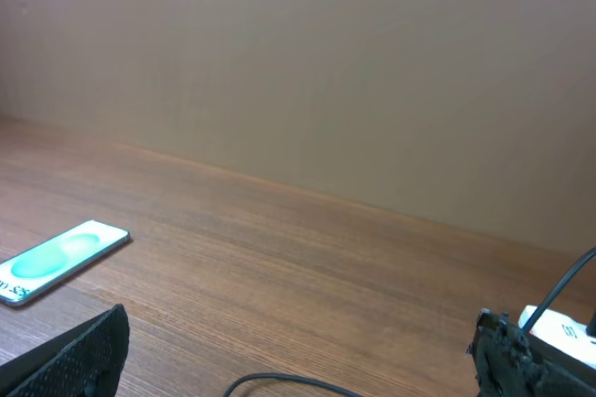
### If arms enter from the left and right edges of the photo and the nearer arm always does the grasp, should the left arm take the phone?
Yes

### After a pan to centre the phone that stops halfway, on which side of centre does the phone remain, right or left?
Left

### Swinging the camera to the left, is the white adapter lost from view earlier or later than the middle of the current shot?
Earlier

### A gripper heading camera-right to come level with the white adapter halts here. Which error is this, stopped short or overshot?
Stopped short

